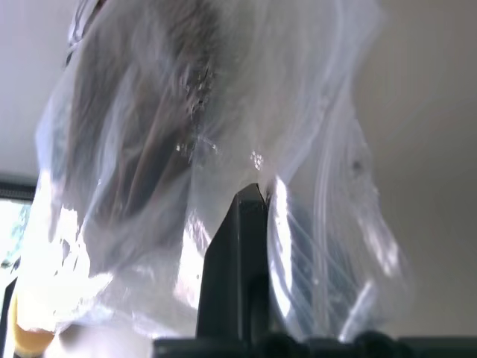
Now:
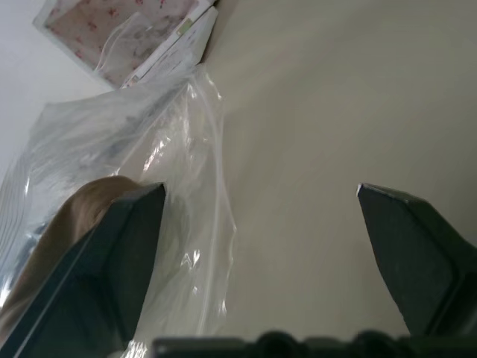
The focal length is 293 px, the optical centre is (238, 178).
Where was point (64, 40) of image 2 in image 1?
out of view
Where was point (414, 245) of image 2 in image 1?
on the gripper
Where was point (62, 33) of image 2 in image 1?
out of view
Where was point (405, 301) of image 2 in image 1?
on the gripper
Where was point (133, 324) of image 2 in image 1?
on the gripper
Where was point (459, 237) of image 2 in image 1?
on the gripper
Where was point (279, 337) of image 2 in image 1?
on the gripper
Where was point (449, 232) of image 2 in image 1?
on the gripper
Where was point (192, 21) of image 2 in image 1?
out of view
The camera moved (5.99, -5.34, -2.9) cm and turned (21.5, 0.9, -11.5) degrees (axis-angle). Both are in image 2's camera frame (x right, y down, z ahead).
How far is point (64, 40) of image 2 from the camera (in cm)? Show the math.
Same point in image 1: out of view, so can't triangulate
Depth ≈ 57.2 cm
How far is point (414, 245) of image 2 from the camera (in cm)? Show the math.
Same point in image 1: it moves with the camera, so can't triangulate
Depth ≈ 7.2 cm
